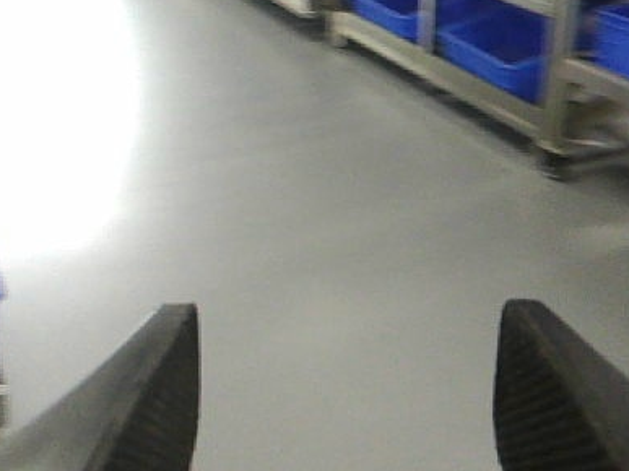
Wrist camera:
From the camera, how far is the point at (160, 299)? roughly 1.90 meters
How big is the depth gap between the point at (210, 86) and the point at (556, 73)? roughly 0.72 meters
What's the distance to the point at (197, 268) from the camera position? roughly 2.01 meters
Along the viewing direction, how far away is the point at (95, 133)? roughly 2.70 meters
Work out how far the point at (226, 231) is from the camera's viewpoint. roughly 2.16 meters
depth of the point at (283, 234) roughly 2.14 meters
How far apart are the point at (95, 133) and the point at (556, 73) in real space, point to point? roughly 1.49 meters
